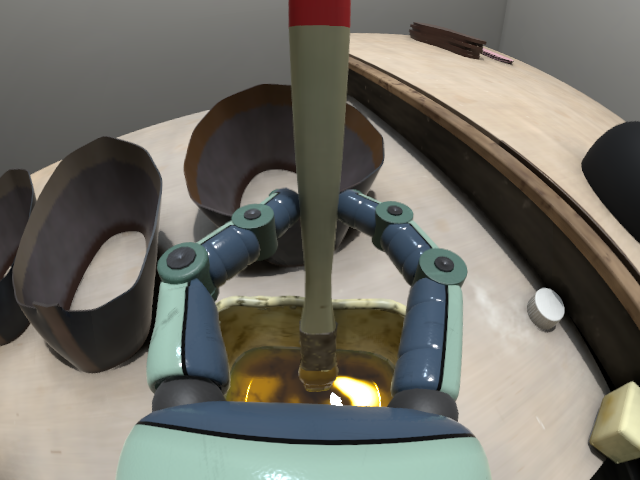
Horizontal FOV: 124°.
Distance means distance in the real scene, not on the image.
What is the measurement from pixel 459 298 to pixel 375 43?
26.11 inches

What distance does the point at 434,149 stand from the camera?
0.317m

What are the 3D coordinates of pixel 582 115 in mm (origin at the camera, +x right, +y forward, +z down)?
(458, 341, -217)

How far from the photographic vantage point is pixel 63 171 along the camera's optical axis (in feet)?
0.649

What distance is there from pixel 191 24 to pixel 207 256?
1.133 metres

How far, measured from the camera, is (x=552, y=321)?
6.66 inches

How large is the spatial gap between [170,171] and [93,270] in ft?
0.515

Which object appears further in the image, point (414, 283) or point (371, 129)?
point (371, 129)

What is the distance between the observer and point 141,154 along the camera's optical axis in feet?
0.678

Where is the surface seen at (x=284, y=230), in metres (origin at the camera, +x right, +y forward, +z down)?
(-0.010, 0.083, -0.003)

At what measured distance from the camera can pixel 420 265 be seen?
0.203 feet

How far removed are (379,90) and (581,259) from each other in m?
0.342

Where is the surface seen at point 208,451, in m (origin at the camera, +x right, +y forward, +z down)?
(-0.012, 0.026, 0.024)

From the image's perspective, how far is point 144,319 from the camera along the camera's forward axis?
6.52 inches

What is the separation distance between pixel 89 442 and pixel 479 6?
1.850 m

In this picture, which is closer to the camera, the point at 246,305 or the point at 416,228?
the point at 416,228

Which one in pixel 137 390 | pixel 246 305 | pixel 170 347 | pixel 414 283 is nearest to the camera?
pixel 170 347

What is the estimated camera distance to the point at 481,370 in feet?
0.537

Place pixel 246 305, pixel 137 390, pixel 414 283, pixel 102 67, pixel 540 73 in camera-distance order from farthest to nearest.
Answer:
pixel 102 67, pixel 540 73, pixel 137 390, pixel 246 305, pixel 414 283

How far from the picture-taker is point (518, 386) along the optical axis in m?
0.152

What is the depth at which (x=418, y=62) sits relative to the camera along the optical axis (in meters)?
0.422

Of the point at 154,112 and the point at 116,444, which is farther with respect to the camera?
the point at 154,112

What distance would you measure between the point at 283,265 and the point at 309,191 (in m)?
0.150
